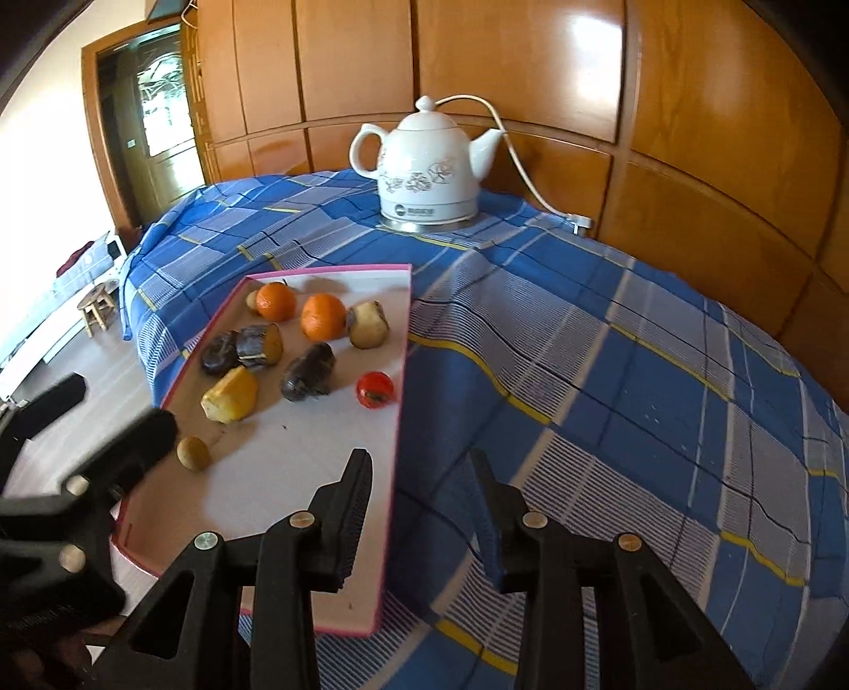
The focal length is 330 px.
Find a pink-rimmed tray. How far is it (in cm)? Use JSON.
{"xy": [272, 458], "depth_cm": 20.1}
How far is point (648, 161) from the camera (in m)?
0.316
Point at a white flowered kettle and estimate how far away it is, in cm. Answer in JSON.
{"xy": [429, 173], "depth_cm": 36.7}
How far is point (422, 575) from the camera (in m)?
0.145
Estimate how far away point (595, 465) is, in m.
0.196
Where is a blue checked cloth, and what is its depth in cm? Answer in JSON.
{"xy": [632, 406], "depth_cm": 23.0}
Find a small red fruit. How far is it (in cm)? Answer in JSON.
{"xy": [375, 391], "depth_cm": 21.5}
